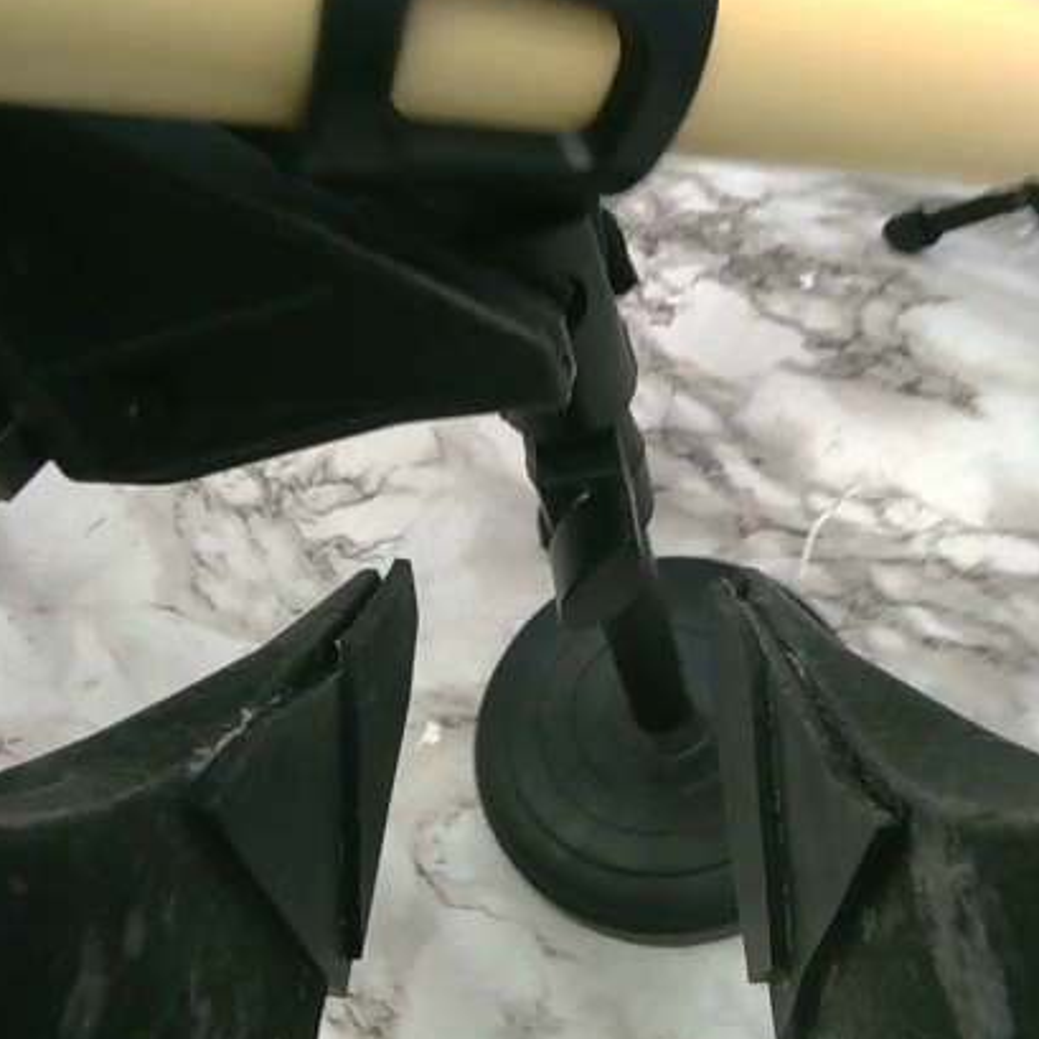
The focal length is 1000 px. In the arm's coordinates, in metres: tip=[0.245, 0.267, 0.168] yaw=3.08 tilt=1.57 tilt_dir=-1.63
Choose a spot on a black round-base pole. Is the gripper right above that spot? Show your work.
Black round-base pole: pixel (605, 811)
Where the gripper would land: (671, 890)
Gap right in the picture: about -0.016 m
Gap up in the picture: about 0.021 m
Picture right, in the arm's axes = (cos(yaw), sin(yaw)) = (cos(3.08), sin(3.08)) = (-0.998, 0.062)
Picture up, in the arm's axes = (-sin(yaw), cos(yaw)) = (-0.062, -0.998)
Move = gap right * picture right + gap up * picture up = -0.016 * (-0.998, 0.062) + 0.021 * (-0.062, -0.998) = (0.015, -0.022) m
Goal = tip + move = (0.245, 0.267) + (0.015, -0.022) = (0.260, 0.245) m
Length of the move = sqrt(0.015^2 + (-0.022)^2) = 0.027 m
Lined up (within 0.02 m)? 0.027 >= 0.02, so no
